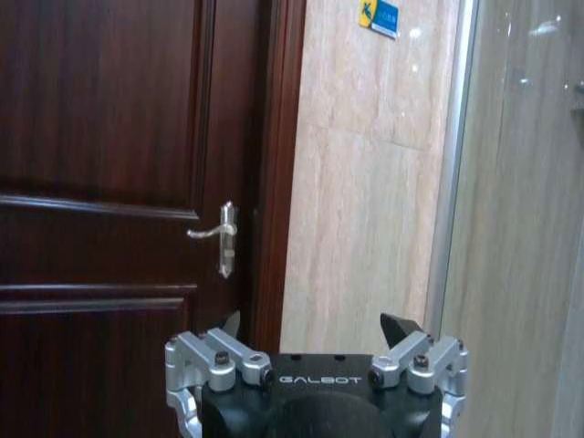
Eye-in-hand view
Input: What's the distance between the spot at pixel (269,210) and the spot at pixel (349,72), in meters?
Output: ~0.320 meters
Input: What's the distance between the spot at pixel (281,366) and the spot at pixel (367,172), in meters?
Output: ~0.668 meters
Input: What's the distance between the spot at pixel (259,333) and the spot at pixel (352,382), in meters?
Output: ~0.567 meters
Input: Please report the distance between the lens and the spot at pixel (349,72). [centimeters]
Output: ~72.1 centimeters
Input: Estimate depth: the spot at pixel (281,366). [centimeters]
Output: ~13.4 centimeters
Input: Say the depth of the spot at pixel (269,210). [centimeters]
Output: ~65.3 centimeters
